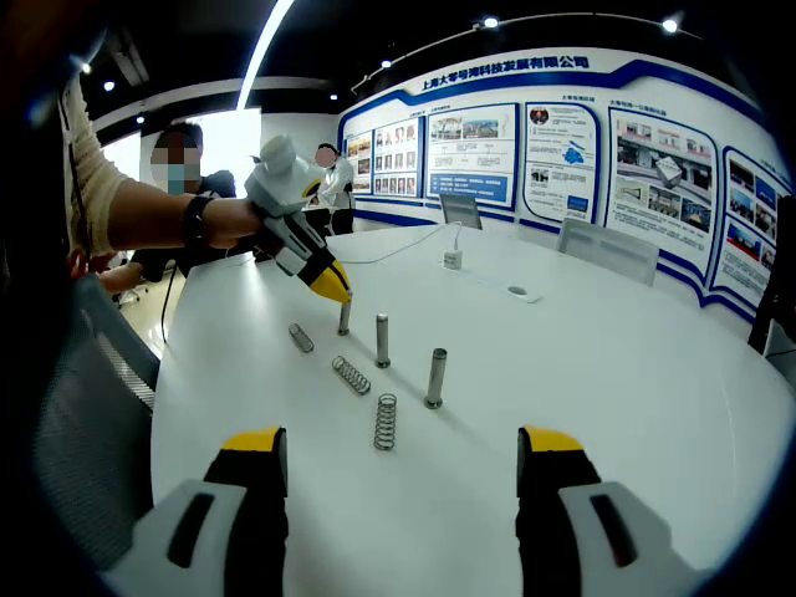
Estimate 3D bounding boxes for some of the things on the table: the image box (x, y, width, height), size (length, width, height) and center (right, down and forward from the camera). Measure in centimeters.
metal pin: [424, 348, 23, 61]; [1.3, 0.7, 5.6]; [3.1, 6.9, 20.8] cm

